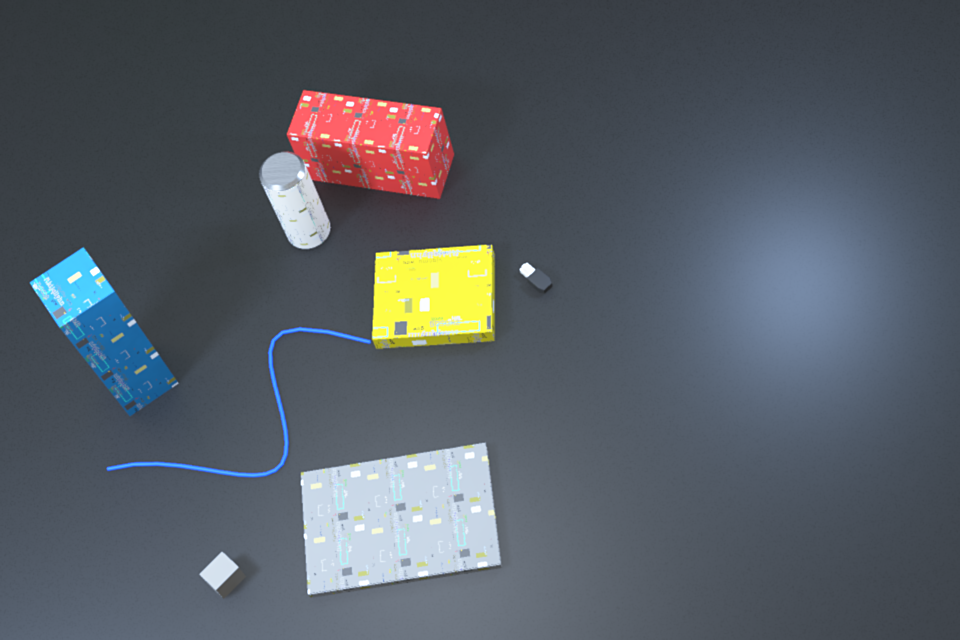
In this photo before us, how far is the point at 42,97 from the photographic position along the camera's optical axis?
2.06 m

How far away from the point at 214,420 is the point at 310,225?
0.25 metres

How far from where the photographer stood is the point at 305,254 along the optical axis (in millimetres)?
1883

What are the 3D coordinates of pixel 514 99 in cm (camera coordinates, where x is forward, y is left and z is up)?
(194.8, -4.2, 27.1)

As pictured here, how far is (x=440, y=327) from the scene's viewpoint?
1781 millimetres

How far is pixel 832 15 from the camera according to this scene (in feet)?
6.36

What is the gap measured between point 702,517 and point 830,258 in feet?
1.12

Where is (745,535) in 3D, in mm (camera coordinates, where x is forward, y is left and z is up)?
(1638, -274, -223)

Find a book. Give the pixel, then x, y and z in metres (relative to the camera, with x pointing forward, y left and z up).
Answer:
(399,520), at (1.689, 0.086, -0.214)

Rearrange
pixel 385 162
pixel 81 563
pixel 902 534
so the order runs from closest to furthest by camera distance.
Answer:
pixel 902 534, pixel 81 563, pixel 385 162

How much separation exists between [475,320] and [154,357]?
0.36 meters

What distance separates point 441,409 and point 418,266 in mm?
176

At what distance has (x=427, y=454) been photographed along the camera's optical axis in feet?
5.65

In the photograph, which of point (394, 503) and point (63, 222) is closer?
point (394, 503)

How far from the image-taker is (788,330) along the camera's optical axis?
5.719 ft

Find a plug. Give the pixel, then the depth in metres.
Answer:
(536, 278), 1.807 metres

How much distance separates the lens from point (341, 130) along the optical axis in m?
1.84

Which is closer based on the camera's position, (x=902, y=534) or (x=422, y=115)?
(x=902, y=534)

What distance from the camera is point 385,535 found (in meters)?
1.68
